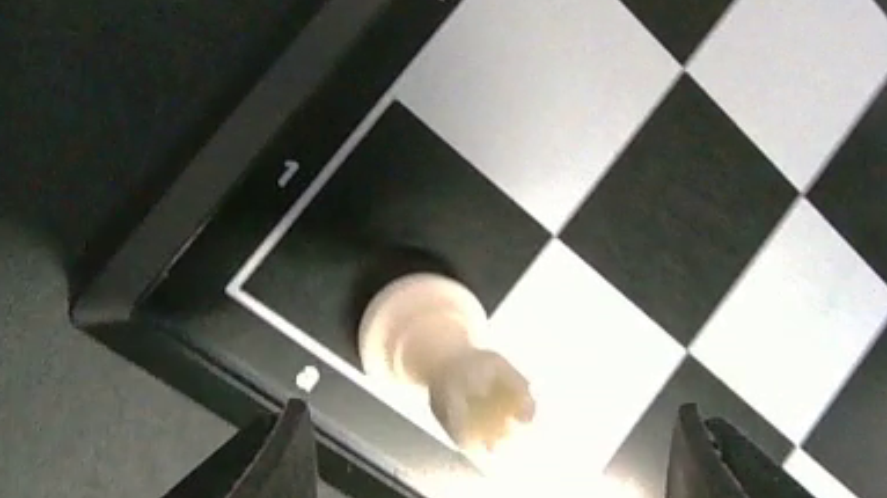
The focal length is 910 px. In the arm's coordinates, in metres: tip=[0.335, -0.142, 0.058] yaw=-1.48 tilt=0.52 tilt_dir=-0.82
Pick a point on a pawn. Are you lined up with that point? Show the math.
Pawn: pixel (422, 327)
Going straight down, the gripper lands at: (482, 448)
Error right in the picture ≈ 0.000 m
Error up in the picture ≈ 0.008 m
Picture right, in the arm's axes = (cos(yaw), sin(yaw)) = (cos(-1.48), sin(-1.48)) = (0.091, -0.996)
Picture up, in the arm's axes = (-sin(yaw), cos(yaw)) = (0.996, 0.091)
Move = error right × picture right + error up × picture up = 0.000 × (0.091, -0.996) + 0.008 × (0.996, 0.091) = (0.008, 0.001) m
Target = tip + move = (0.335, -0.142) + (0.008, 0.001) = (0.343, -0.141) m
Distance to move = √(0.008² + 0.001²) = 0.008 m
Lined up (within 0.02 m)? 0.008 < 0.02, so yes
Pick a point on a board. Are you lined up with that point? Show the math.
Board: pixel (781, 61)
Going straight down, the gripper lands at: (482, 448)
Error right in the picture ≈ 0.062 m
Error up in the picture ≈ 0.041 m
Picture right, in the arm's axes = (cos(yaw), sin(yaw)) = (cos(-1.48), sin(-1.48)) = (0.091, -0.996)
Picture up, in the arm's axes = (-sin(yaw), cos(yaw)) = (0.996, 0.091)
Move = error right × picture right + error up × picture up = 0.062 × (0.091, -0.996) + 0.041 × (0.996, 0.091) = (0.046, -0.058) m
Target = tip + move = (0.335, -0.142) + (0.046, -0.058) = (0.381, -0.200) m
Distance to move = √(0.046² + (-0.058)²) = 0.074 m
Lined up (within 0.02 m)? 0.074 ≥ 0.02, so no
